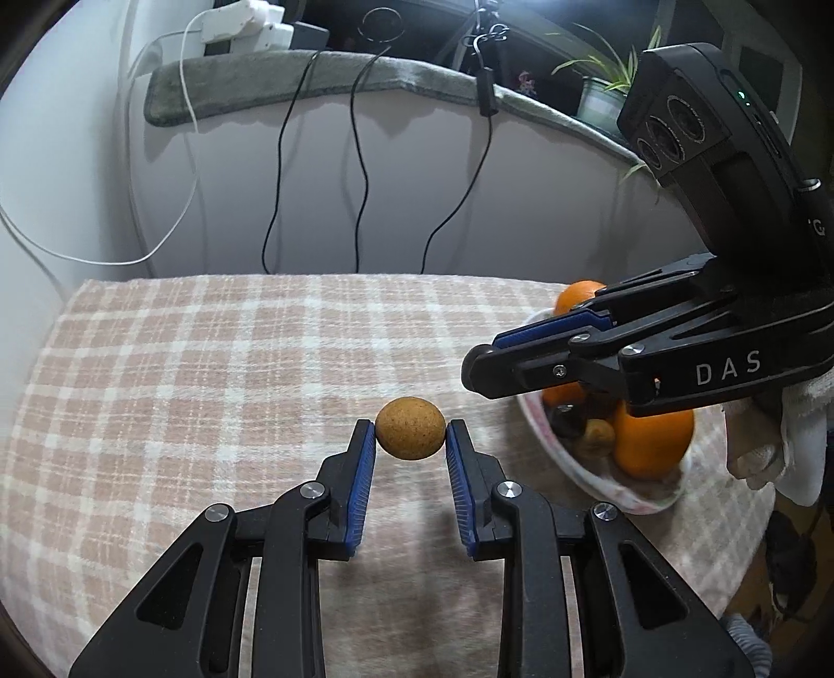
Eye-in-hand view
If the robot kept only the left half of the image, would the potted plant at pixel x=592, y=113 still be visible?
No.
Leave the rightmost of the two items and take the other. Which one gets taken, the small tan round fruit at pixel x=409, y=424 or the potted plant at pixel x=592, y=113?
The small tan round fruit.
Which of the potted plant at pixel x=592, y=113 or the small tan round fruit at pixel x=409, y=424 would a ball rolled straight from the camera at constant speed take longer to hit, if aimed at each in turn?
The potted plant.
